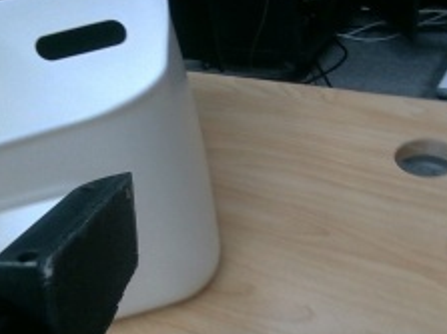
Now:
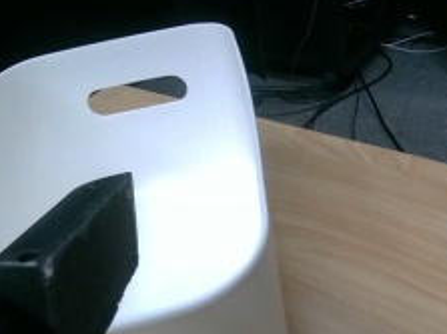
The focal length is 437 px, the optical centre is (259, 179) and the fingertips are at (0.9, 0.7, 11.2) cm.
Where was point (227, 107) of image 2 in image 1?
[158, 43]
